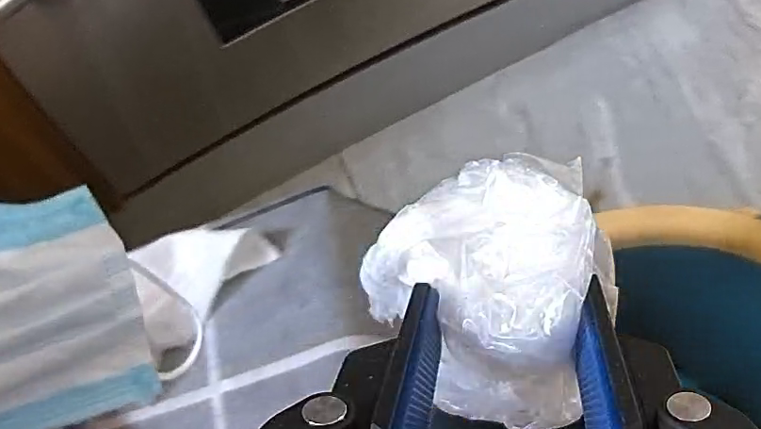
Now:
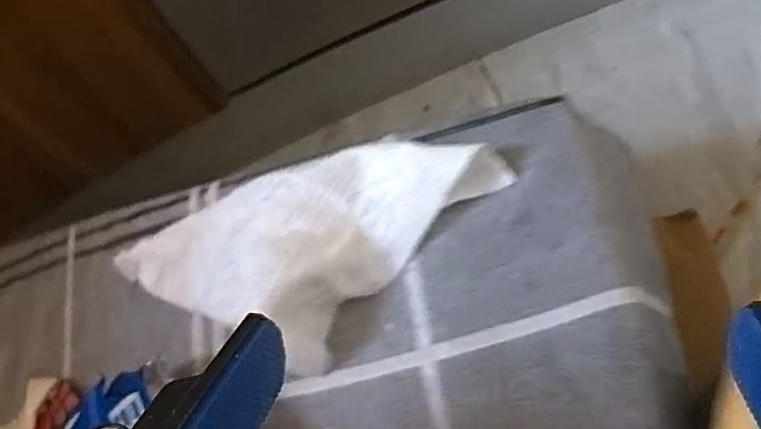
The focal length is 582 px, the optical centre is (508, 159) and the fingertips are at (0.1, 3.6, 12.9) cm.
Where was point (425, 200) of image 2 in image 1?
[211, 273]
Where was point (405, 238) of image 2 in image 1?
[201, 302]
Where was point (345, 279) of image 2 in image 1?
[161, 333]
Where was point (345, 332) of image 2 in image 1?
[168, 372]
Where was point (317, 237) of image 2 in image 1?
[139, 301]
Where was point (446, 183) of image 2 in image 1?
[223, 260]
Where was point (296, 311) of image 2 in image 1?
[135, 356]
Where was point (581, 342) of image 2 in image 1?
[316, 378]
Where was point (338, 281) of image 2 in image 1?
[156, 334]
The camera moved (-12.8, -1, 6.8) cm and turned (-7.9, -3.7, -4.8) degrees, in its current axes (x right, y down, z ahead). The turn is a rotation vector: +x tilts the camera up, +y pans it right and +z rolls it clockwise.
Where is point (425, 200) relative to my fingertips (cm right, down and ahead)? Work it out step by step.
In image 1: (211, 273)
Lens distortion: too large to triangulate
Depth by eye: about 27.8 cm
Right of the camera = (x - centre x) * depth / focal length = (425 - 508) * 27.8 / 582 = -4.0 cm
Down from the camera = (y - centre y) * depth / focal length = (200 - 159) * 27.8 / 582 = 2.0 cm
From the fingertips = (right, down, depth) - fingertips = (-4.0, 2.0, 27.8) - (0.1, 3.6, 12.9) = (-4.1, -1.6, 14.9) cm
Is that point where the fingertips would close? no
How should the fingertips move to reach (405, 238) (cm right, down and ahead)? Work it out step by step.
In image 1: (201, 302)
Lens distortion: too large to triangulate
Depth by eye: about 28.0 cm
Right of the camera: about -5.1 cm
Down from the camera: about 3.9 cm
From the fingertips = (right, down, depth) - fingertips = (-5.1, 3.9, 28.0) - (0.1, 3.6, 12.9) = (-5.2, 0.3, 15.1) cm
Is that point where the fingertips would close? no
